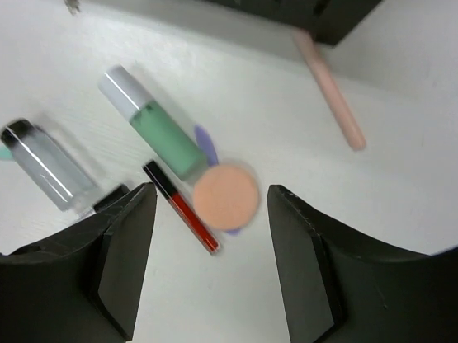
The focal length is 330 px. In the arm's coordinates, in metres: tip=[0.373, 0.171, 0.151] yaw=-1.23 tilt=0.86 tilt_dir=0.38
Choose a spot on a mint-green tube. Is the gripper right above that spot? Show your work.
Mint-green tube: pixel (162, 133)
Where the gripper would land: (222, 169)
Gap right in the image ≈ -0.050 m
Gap up in the image ≈ 0.032 m
Image right, in the arm's axes = (cos(yaw), sin(yaw)) = (cos(-1.23), sin(-1.23)) = (0.334, -0.942)
Image up, in the arm's axes = (-sin(yaw), cos(yaw)) = (0.942, 0.334)
Move = gap right · image right + gap up · image up = -0.050 · (0.334, -0.942) + 0.032 · (0.942, 0.334) = (0.013, 0.058) m
Target = tip + move = (0.373, 0.171) + (0.013, 0.058) = (0.386, 0.229) m
Distance to move = √(0.013² + 0.058²) = 0.059 m
Lined up (within 0.02 m)? 0.059 ≥ 0.02, so no
